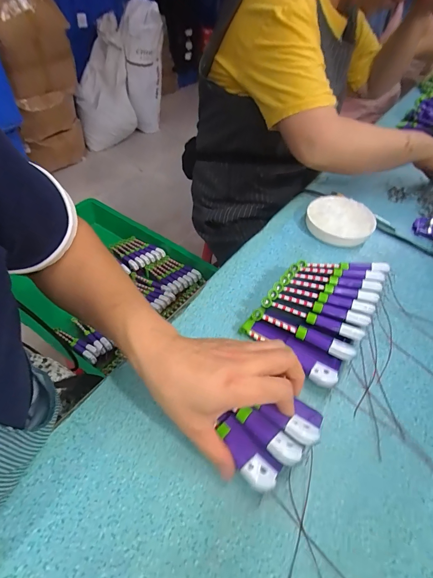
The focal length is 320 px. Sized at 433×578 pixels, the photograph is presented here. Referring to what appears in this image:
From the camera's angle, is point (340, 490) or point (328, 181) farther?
point (328, 181)

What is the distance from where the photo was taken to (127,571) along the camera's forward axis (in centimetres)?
24.1

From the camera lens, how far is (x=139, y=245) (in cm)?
86.5

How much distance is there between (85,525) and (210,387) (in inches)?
6.05

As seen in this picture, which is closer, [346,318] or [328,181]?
[346,318]

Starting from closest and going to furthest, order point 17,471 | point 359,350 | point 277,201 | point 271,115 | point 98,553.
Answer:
point 98,553 < point 17,471 < point 359,350 < point 271,115 < point 277,201

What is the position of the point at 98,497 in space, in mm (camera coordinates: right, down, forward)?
(-102, 179, 271)

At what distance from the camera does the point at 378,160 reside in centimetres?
58.3

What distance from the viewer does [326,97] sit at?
51.7 cm

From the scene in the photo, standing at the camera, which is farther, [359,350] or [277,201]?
[277,201]

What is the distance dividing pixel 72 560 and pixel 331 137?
630 millimetres

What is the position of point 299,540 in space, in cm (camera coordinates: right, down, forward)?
(6.8, 20.7, 26.0)

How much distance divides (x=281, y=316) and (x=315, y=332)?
43 millimetres

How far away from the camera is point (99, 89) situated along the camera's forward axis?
7.339ft

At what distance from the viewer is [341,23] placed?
0.653 metres

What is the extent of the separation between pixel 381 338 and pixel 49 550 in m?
0.396

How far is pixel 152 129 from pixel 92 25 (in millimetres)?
719

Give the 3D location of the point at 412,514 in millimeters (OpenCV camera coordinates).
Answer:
(173, 198, 278)

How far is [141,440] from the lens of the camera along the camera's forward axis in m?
0.303

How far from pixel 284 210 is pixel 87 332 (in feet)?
1.553

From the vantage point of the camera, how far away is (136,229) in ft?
2.878

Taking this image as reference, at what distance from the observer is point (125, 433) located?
30.7cm

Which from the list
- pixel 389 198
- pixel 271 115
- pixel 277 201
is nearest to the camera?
pixel 271 115
